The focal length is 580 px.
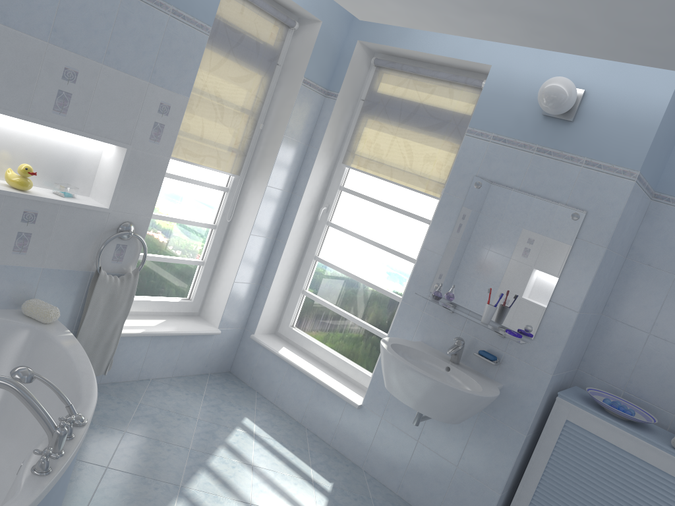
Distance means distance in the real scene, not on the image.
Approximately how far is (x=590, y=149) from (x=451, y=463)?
1759 mm

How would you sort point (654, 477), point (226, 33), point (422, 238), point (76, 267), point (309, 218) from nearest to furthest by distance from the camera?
point (654, 477) < point (76, 267) < point (226, 33) < point (422, 238) < point (309, 218)

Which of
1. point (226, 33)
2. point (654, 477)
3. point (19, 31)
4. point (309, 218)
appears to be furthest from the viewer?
point (309, 218)

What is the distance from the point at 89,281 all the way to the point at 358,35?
2208 mm

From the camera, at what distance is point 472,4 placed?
7.84 feet

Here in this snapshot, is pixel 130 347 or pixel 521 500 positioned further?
pixel 130 347

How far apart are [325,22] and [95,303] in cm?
214

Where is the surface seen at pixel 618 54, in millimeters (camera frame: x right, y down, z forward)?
(1132, -800, 2354)

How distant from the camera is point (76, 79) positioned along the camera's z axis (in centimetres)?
260

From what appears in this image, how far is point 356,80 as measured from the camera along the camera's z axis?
387 cm

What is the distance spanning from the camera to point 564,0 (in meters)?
2.04

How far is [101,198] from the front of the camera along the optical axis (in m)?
2.99

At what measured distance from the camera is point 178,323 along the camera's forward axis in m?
3.70

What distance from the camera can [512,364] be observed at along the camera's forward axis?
297cm

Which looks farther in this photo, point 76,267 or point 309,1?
point 309,1

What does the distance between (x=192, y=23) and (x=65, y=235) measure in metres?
1.22

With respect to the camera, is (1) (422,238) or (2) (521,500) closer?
(2) (521,500)

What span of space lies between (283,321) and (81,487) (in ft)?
6.24

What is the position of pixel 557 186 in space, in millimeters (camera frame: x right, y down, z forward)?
(1099, -335, 2923)

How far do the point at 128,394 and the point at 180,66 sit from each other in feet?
5.97

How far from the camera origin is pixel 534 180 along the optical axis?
118 inches

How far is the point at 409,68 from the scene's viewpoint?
3651 millimetres

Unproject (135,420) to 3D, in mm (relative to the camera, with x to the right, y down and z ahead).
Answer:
(-1059, 876, 3063)
